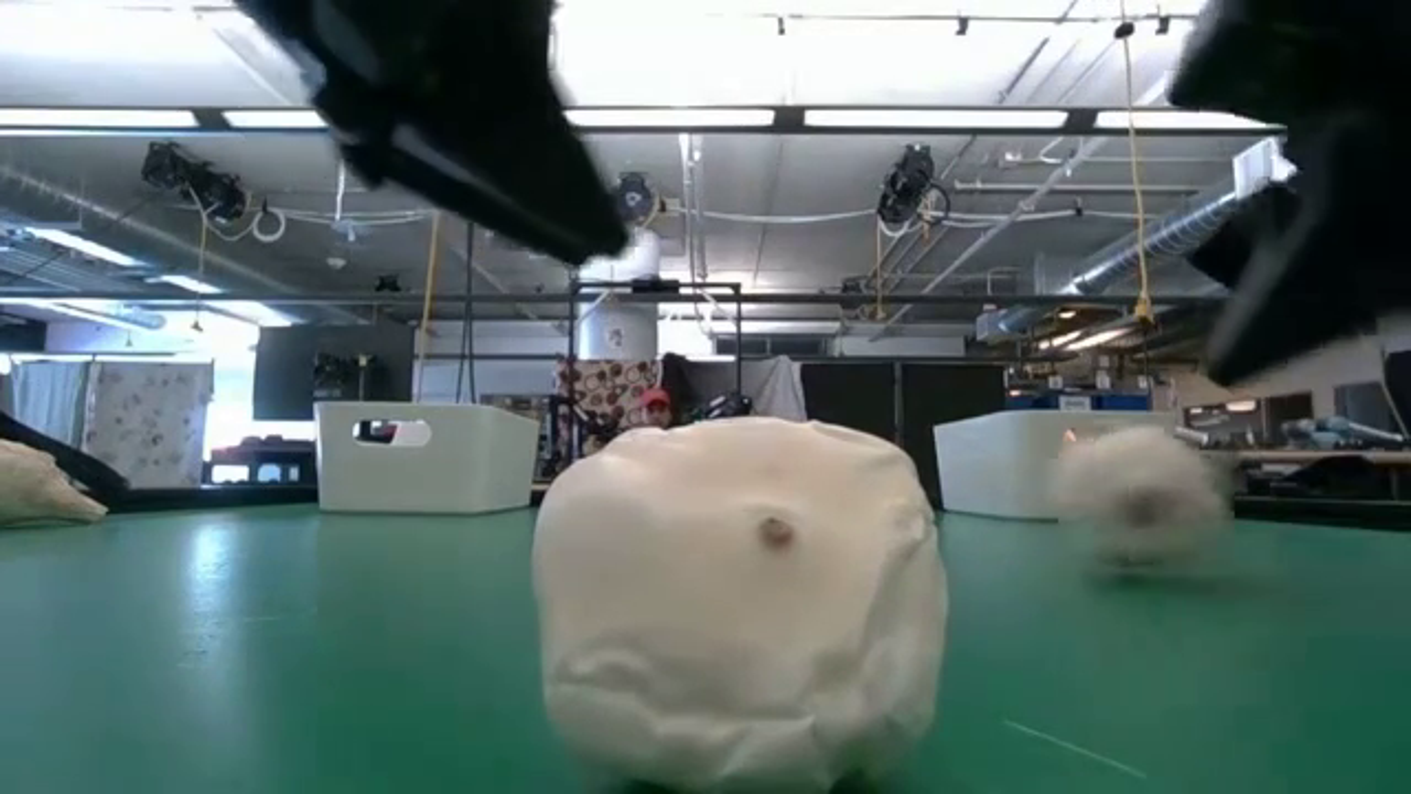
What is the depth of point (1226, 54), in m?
0.243
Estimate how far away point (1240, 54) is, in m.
0.241
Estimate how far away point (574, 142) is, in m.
0.219
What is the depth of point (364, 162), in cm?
27.6
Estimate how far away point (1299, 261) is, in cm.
21.7
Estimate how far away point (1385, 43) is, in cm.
22.0
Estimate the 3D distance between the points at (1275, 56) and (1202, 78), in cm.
2.3
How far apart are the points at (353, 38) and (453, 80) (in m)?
0.037
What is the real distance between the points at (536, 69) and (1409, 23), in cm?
25.8
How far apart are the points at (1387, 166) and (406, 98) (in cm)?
31.1
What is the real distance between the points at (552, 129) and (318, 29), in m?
0.069
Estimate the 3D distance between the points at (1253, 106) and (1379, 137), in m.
0.069
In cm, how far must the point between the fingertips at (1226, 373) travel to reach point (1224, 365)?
0.7
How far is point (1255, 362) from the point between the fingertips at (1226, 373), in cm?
0.9
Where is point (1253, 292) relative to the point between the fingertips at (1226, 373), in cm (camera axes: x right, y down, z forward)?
1.4, -2.7, 0.7
